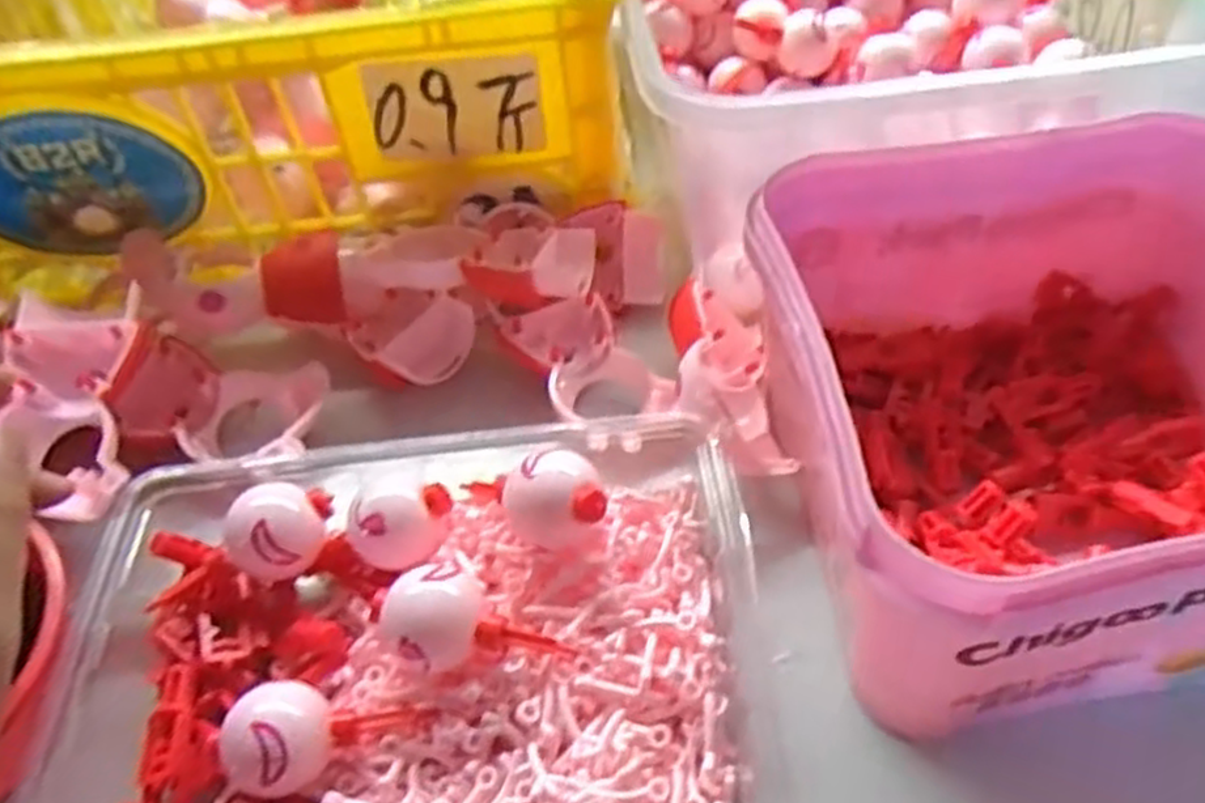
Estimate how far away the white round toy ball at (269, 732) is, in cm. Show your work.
Endpoints: (275, 681), (275, 799)
Actual size ≈ 3.8 cm
Size in pixels = 799 - 681 = 118 px
Focal length ≈ 940 px
Depth = focal length * actual size / size in pixels = 940 * 3.8 / 118 = 30.3 cm
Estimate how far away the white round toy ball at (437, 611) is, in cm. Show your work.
Endpoints: (432, 563), (432, 674)
Actual size ≈ 3.7 cm
Size in pixels = 674 - 563 = 111 px
Depth = focal length * actual size / size in pixels = 940 * 3.7 / 111 = 31.3 cm
